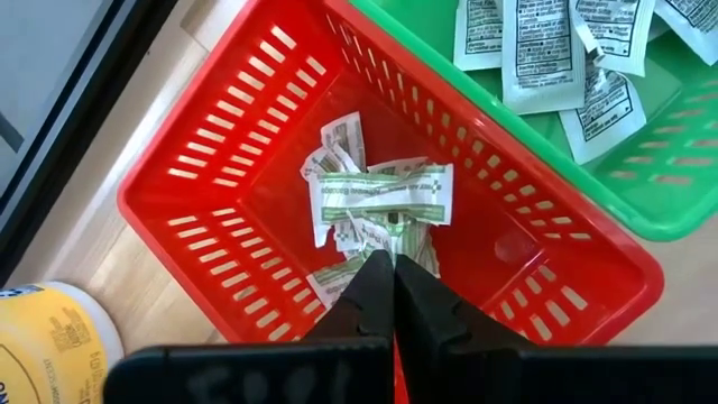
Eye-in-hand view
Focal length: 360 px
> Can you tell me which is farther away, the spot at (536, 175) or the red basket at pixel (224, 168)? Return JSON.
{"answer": "red basket at pixel (224, 168)"}
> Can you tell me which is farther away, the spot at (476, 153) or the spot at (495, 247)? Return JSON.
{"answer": "spot at (495, 247)"}
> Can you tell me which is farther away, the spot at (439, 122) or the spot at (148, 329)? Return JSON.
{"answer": "spot at (148, 329)"}
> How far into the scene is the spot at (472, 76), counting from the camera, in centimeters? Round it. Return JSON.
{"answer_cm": 15}
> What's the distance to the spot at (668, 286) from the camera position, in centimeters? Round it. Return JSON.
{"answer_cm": 14}
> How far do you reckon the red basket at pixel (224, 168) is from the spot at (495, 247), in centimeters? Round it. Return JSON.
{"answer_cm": 13}
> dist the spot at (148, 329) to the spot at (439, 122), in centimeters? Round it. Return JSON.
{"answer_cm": 20}
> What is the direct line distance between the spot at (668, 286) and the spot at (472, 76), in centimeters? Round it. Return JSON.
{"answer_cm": 11}
